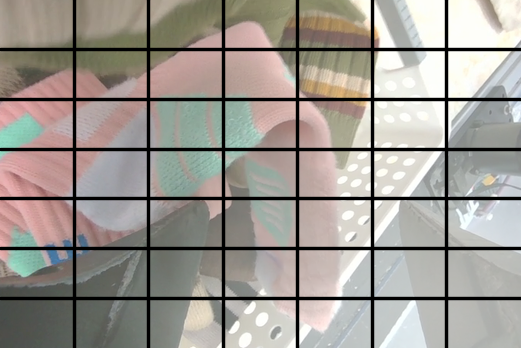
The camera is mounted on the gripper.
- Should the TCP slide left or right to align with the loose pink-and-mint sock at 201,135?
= left
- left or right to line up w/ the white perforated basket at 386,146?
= right
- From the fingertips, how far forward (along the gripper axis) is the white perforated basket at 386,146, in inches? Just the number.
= 4.2
